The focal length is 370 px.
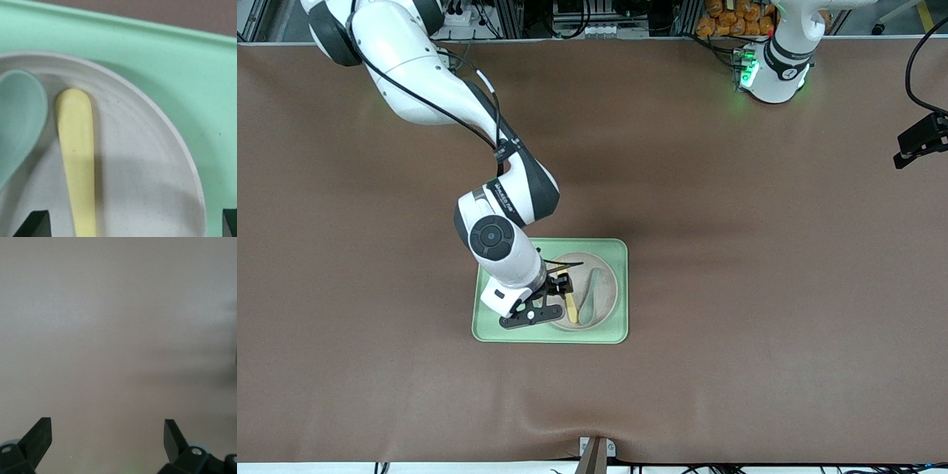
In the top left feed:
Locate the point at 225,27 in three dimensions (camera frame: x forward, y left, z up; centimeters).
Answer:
(21.8, -6.6, 5.6)

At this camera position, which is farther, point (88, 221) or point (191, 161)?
point (88, 221)

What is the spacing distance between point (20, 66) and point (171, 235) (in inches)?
5.50

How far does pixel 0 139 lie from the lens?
0.233 metres

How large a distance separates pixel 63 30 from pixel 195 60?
0.086m

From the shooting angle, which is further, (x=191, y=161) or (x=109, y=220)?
(x=109, y=220)

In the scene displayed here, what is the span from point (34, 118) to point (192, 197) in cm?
10.3

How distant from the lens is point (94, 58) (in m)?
0.235

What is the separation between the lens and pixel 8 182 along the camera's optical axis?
251mm

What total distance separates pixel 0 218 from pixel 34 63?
106 millimetres

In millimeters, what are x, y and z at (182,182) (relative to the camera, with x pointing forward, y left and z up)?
(224, -39, -38)

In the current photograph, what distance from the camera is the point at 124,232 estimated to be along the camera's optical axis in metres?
0.244

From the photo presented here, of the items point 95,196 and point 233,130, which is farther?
point 95,196

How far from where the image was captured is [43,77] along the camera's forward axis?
0.760 feet

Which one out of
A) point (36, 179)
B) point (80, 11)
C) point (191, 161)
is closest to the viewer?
point (191, 161)

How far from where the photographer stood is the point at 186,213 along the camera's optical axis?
0.225 metres

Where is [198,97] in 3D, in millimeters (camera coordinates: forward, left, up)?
(225, -49, 13)

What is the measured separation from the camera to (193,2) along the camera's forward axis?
0.220m

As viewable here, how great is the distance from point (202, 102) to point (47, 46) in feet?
0.345

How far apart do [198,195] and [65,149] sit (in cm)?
8.5

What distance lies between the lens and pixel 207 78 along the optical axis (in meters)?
0.222

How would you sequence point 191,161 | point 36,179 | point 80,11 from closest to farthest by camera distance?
point 191,161, point 80,11, point 36,179

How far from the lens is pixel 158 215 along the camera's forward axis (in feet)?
0.782
